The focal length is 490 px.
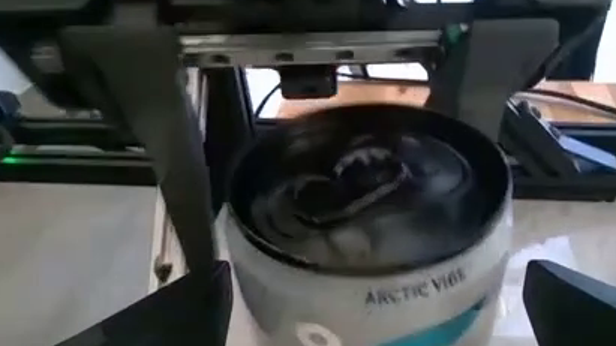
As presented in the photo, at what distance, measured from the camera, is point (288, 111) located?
427 mm

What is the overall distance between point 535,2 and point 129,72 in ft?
0.373

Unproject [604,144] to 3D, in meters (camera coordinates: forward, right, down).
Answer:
(0.338, 0.214, -0.021)

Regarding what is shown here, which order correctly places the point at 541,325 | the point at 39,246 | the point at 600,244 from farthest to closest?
the point at 39,246
the point at 600,244
the point at 541,325

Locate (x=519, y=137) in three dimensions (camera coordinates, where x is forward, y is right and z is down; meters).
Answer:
(0.298, 0.132, -0.022)

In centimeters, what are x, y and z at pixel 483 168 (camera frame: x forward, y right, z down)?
(11.0, 4.0, -0.1)

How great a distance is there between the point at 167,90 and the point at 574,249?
24.4 cm

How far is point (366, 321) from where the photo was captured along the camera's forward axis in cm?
9.5

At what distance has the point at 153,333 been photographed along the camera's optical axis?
0.071m

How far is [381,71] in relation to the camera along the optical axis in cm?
49.1

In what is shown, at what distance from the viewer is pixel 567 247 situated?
0.273 metres

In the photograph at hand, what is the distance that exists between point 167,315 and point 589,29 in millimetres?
138

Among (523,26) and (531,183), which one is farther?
(531,183)

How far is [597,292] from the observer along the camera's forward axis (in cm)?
8.1

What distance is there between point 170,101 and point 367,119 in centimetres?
5.7

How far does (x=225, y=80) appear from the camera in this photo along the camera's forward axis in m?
0.319

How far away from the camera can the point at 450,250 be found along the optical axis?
0.094 meters

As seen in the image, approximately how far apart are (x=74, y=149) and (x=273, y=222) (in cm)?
34.7

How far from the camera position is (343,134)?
0.122 m

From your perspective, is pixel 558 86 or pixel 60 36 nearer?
pixel 60 36

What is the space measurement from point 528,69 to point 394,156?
0.058 meters

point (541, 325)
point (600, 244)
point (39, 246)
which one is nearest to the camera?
point (541, 325)

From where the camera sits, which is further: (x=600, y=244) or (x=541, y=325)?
(x=600, y=244)
